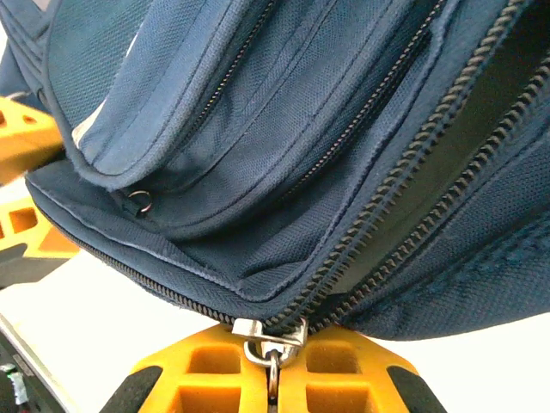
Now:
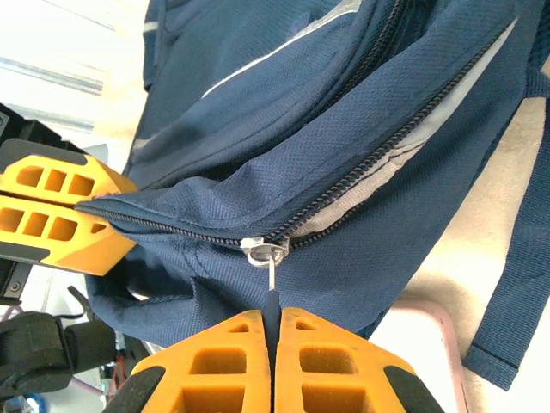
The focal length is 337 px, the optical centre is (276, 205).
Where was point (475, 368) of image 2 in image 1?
hidden
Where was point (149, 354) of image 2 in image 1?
[56, 401]
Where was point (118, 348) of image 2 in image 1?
[18, 402]
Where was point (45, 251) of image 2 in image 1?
moved
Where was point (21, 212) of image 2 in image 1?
out of view
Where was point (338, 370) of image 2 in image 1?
on the gripper
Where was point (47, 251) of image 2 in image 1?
moved
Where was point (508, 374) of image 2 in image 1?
hidden
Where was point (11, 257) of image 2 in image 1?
out of view
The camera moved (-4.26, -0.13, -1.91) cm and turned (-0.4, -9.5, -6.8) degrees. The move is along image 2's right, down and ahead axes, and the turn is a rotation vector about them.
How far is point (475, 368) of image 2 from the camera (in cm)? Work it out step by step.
In image 1: hidden, so can't triangulate
Depth by eye ≈ 19.2 cm
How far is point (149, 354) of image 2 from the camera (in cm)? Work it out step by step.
In image 1: (56, 401)
Lens distortion: small
With the camera's turn undone = (56, 401) rotated by (0.4, 9.5, 6.8) degrees = (110, 359)
Parallax in x = 110 - 149 = -39 px
Pixels from centre = 110 - 276 = -166 px
Depth = (focal length * move right - pixels from centre * move ahead) / parallax = (337 * (-4.26) - (-166) * (-1.91)) / (-39) = (-1435.62 - 317.06) / (-39) = -1752.68 / (-39) = 44.9 cm
